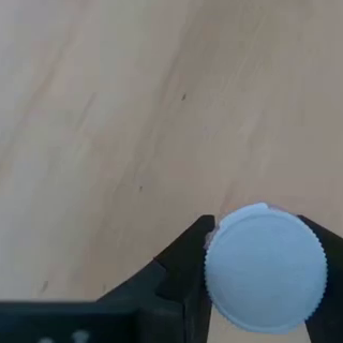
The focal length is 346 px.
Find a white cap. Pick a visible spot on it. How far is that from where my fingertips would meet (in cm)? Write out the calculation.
Where the fingertips would meet: at (254, 237), depth ~ 10.9 cm
White cap: at (264, 270), depth ~ 7.7 cm
Ahead = object depth - fingertip depth = 7.7 - 10.9 = -3.2 cm
Right of the fingertips ~ -0.1 cm
Down from the fingertips ~ 0.2 cm
Total distance = sqrt(ahead**2 + right**2 + down**2) = sqrt((-3.2)**2 + (-0.1)**2 + 0.2**2) = 3.2 cm
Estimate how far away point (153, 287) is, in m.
0.065
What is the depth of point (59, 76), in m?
0.159
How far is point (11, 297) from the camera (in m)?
0.146
